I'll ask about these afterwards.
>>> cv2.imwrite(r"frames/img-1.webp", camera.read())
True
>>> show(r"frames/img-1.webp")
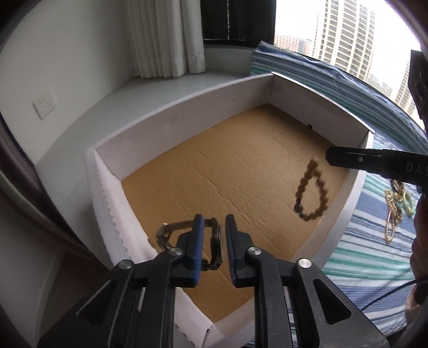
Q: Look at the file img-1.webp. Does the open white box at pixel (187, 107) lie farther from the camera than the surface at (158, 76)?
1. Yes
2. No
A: 2.
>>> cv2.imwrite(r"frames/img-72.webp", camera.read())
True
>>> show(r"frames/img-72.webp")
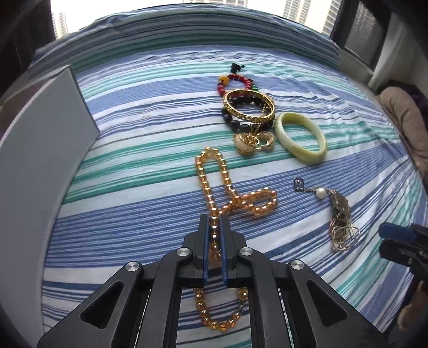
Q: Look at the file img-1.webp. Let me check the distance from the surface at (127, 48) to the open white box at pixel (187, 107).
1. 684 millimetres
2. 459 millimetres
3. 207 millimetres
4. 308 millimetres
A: 1.
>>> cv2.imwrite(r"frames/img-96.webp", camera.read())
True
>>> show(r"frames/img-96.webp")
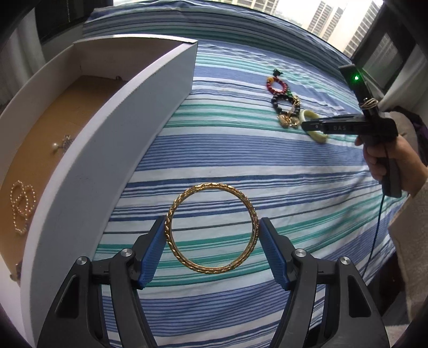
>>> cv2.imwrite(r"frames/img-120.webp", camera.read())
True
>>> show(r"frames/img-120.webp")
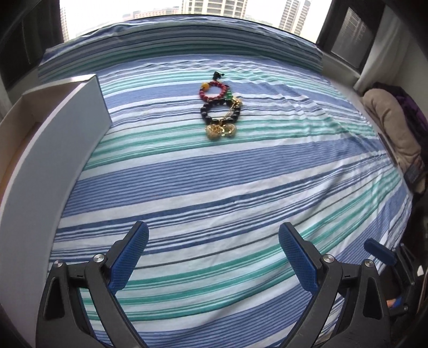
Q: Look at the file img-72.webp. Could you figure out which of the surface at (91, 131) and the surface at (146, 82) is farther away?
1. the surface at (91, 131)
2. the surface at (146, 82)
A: 2.
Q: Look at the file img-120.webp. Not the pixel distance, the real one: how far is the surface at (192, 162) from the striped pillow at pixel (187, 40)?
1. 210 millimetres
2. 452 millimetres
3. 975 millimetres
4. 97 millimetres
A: 2.
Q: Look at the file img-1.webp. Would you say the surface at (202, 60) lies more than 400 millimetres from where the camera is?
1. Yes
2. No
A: 1.
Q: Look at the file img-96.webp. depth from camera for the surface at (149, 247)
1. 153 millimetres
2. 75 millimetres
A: 2.
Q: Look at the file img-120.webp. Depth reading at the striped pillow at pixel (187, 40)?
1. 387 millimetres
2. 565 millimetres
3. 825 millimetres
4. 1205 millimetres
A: 1.
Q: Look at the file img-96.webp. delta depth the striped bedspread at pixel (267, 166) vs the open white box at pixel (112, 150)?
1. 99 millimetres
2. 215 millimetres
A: 1.
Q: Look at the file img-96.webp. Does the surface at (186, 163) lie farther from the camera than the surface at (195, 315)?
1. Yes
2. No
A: 1.
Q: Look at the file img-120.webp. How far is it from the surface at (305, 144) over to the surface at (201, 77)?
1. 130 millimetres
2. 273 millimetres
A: 2.
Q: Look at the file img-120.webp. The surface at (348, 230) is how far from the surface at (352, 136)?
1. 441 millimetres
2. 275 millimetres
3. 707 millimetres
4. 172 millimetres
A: 2.
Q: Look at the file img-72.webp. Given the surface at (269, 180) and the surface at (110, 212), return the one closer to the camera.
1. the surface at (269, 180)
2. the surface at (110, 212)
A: 2.
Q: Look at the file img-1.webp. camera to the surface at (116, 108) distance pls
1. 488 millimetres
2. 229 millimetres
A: 1.
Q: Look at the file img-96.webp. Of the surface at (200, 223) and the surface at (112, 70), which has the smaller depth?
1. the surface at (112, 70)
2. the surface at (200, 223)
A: 2.
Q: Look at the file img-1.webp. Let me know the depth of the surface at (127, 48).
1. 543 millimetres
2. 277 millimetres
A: 1.
